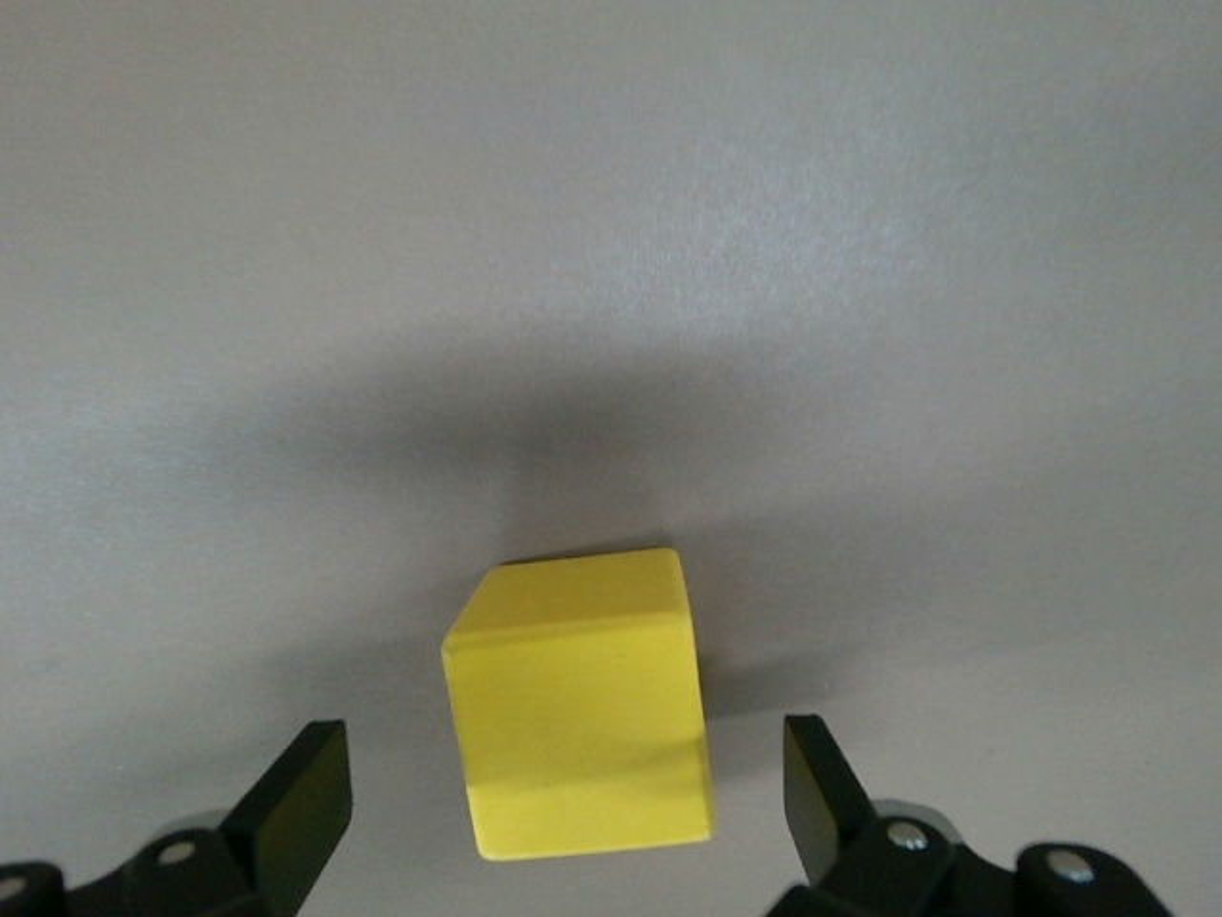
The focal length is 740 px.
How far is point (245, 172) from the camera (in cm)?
17.5
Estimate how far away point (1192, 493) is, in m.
0.18
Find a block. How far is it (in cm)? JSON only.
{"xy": [566, 654], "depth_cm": 14.8}
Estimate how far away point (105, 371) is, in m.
0.18
